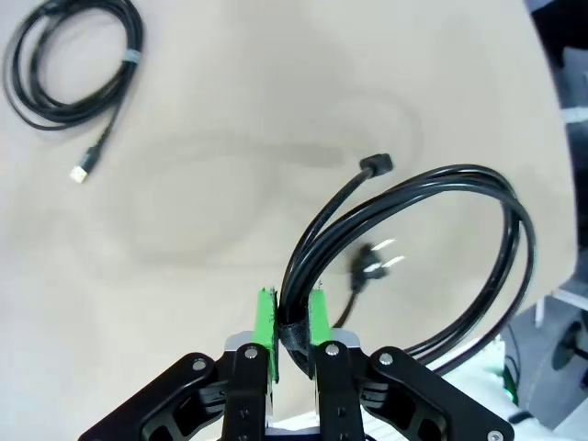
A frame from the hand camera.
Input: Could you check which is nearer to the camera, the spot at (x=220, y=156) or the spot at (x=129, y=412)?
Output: spot at (x=129, y=412)
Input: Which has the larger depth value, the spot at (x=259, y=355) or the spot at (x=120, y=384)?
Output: spot at (x=120, y=384)
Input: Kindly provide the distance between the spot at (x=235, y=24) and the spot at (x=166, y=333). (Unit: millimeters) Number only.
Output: 302
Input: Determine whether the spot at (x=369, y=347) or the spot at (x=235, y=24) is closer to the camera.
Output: spot at (x=235, y=24)
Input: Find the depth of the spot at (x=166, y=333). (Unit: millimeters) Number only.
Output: 296
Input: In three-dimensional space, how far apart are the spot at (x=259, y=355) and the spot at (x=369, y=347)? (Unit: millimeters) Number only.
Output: 264
